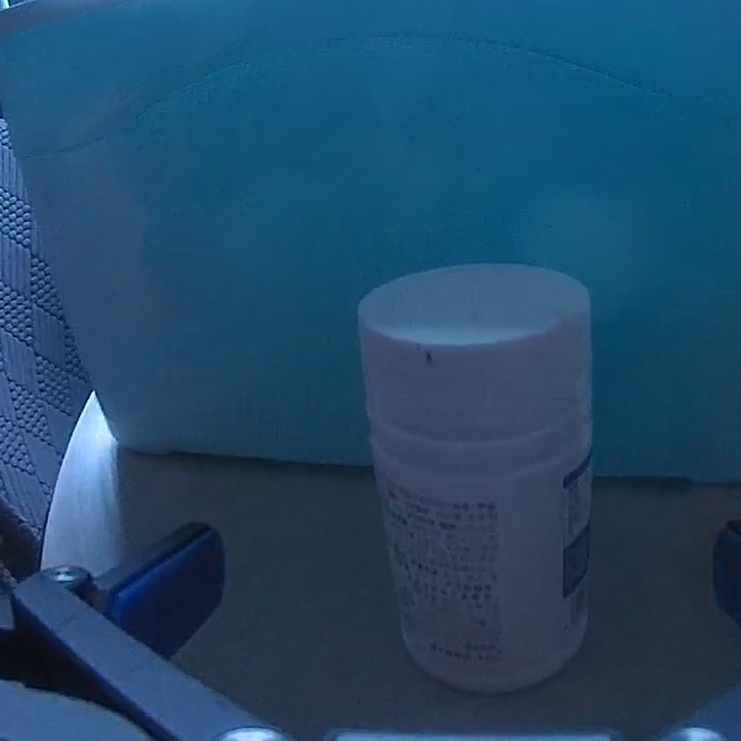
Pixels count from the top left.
### Which side of the white pill bottle at (482, 497) do I nudge, right or left, so it ends up farther from the middle of the image?
left

### Which side of the white pill bottle at (482, 497) do I nudge, right or left, so it ends up farther from the middle of the image?
left

